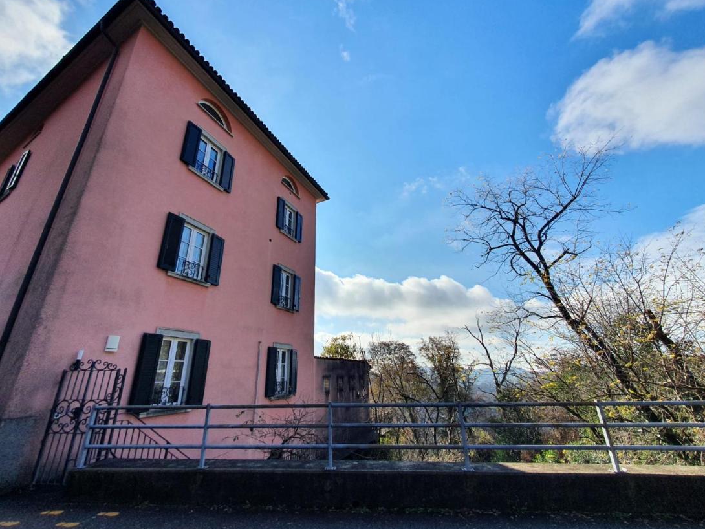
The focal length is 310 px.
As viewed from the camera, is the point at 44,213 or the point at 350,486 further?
the point at 44,213

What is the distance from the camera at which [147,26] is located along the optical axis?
7.70m

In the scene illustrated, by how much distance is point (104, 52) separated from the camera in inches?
310

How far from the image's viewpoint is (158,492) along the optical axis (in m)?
3.82

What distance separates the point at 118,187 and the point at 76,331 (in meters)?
3.03

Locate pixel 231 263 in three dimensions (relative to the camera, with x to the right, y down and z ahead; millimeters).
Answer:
(-3700, -44, 9326)

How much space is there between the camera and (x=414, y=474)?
3.56 meters

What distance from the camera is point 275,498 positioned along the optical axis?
12.0 ft

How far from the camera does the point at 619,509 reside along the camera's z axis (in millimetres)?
3336

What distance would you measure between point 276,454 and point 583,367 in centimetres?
841

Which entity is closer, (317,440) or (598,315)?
(598,315)

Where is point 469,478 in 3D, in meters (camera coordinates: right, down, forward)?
(1.28, 2.35, 3.51)

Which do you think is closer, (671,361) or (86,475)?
(86,475)

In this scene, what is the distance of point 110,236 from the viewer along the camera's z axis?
6.21m

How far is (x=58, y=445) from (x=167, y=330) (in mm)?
2560

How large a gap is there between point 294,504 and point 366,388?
18595 mm

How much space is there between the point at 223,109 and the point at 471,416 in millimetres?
18012

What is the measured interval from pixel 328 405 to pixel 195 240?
21.5 feet

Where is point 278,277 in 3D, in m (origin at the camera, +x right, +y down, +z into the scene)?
(-2.76, 0.47, 11.33)

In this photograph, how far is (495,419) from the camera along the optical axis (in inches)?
675

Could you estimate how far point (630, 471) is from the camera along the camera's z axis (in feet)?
11.3

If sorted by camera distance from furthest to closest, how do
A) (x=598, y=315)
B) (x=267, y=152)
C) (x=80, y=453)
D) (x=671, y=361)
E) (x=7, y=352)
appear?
1. (x=267, y=152)
2. (x=598, y=315)
3. (x=671, y=361)
4. (x=7, y=352)
5. (x=80, y=453)

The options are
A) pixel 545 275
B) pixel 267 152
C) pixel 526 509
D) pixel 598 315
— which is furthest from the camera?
pixel 267 152
